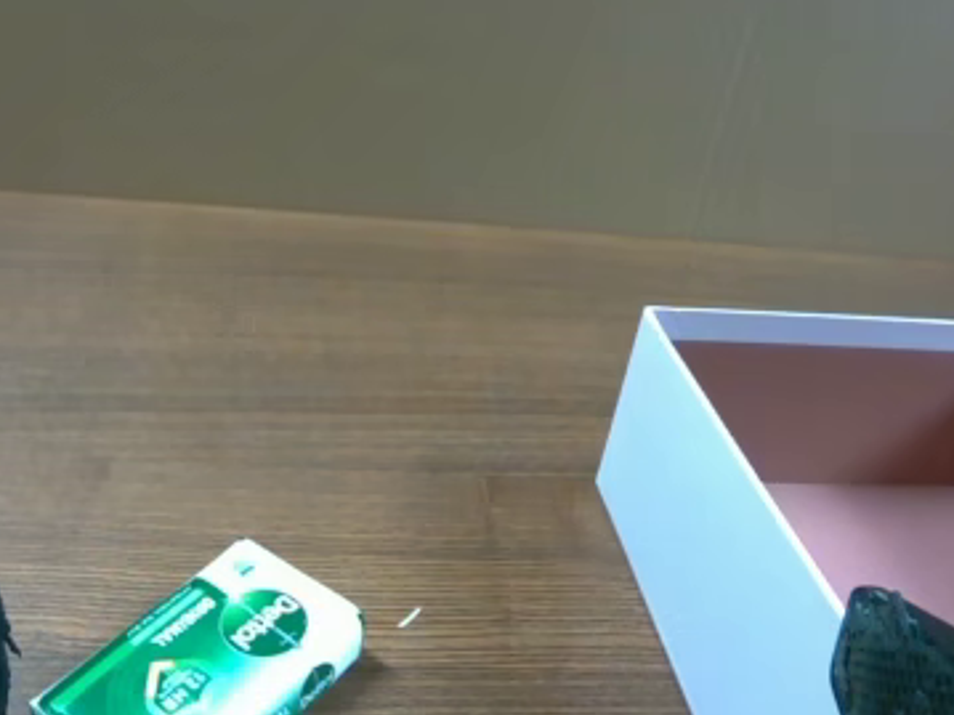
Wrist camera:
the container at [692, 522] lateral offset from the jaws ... 9 cm to the right.
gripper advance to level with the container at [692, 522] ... 17 cm.
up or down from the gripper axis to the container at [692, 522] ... Down.
